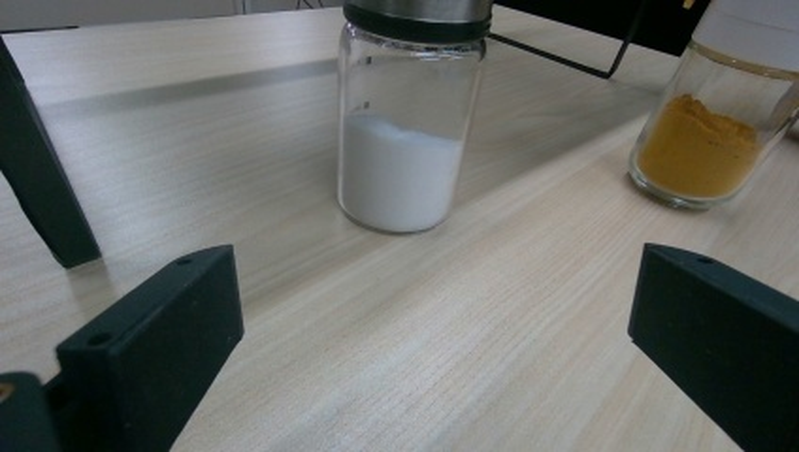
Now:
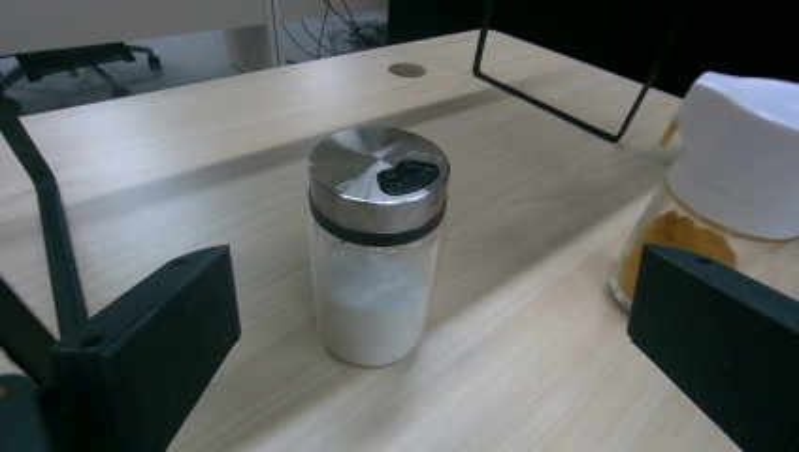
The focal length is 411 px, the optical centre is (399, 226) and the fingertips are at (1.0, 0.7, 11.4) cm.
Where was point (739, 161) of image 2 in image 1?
out of view
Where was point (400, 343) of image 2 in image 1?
[433, 200]
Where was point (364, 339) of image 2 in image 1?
[395, 189]
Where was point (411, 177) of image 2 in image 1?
out of view
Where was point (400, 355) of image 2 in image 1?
[432, 218]
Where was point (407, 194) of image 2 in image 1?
out of view
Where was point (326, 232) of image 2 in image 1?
[365, 37]
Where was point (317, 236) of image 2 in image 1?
[349, 54]
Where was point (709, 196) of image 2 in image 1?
[742, 33]
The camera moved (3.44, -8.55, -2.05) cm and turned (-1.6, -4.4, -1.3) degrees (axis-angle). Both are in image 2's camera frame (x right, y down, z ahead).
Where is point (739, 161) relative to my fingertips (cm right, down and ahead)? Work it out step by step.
Same point in image 1: out of view, so can't triangulate
Depth ≈ 19.4 cm
Right of the camera ≈ 16.3 cm
Down from the camera ≈ -3.1 cm
Offset = (right, down, depth) − fingertips = (16.3, -3.1, 19.4) − (1.0, 0.7, 11.4) = (15.3, -3.8, 8.0) cm
Between the fingers? no
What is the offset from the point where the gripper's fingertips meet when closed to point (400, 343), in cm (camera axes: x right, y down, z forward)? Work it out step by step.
Same point in image 1: (433, 200)
Lens distortion: small
With the camera's turn undone = (433, 200) rotated by (1.6, 4.4, 1.3) degrees = (466, 189)
Shift in y = 189 − 343 = -154 px
Pixels from centre = 189 − 226 = -37 px
Depth = (focal length × move down − pixels from centre × move ahead) / shift = (411 × (-8.55) − (-37) × (-2.05)) / (-154) = (-3514.05 − 75.85) / (-154) = -3589.9 / (-154) = 23.3 cm
Right of the camera = (x − centre x) × depth / focal length = (400 − 399) × 23.3 / 411 = 0.1 cm
Down from the camera = (y − centre y) × depth / focal length = (343 − 226) × 23.3 / 411 = 6.6 cm
Offset = (right, down, depth) − fingertips = (0.1, 6.6, 23.3) − (1.0, 0.7, 11.4) = (-0.9, 5.9, 11.9) cm
Between the fingers? no
